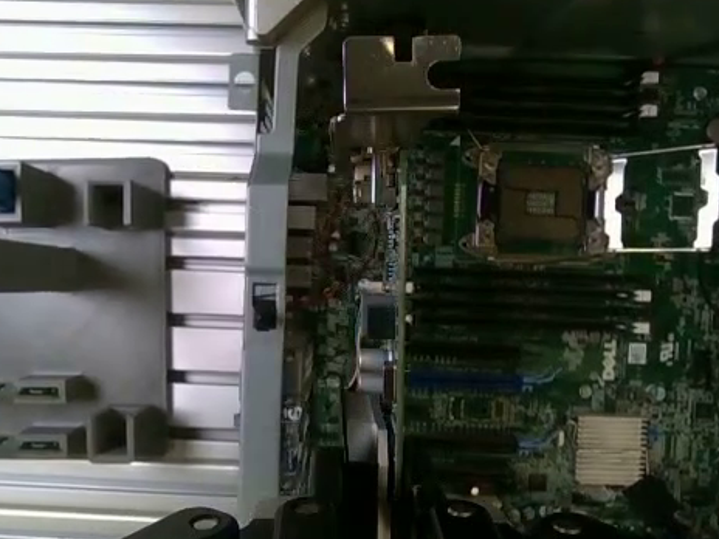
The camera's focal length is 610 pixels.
Operator: Determine the distance from the surface at (78, 316) to the gpu at pixel (378, 442).
Robot: 33.0 cm
Operator: Find the depth of the gpu at pixel (378, 442).
Robot: 14.1 cm
Operator: Estimate how far from the lens the surface at (608, 352) is.
Robot: 39.9 cm
Operator: What distance separates the surface at (78, 316) from the camera?
Robot: 40.6 cm
Operator: Guess how far the surface at (478, 123) is from the lens.
Robot: 40.1 cm
Operator: Range to the surface at (0, 129)?
Robot: 41.7 cm
Operator: How far does the camera sit from the surface at (412, 217)?
Robot: 39.9 cm
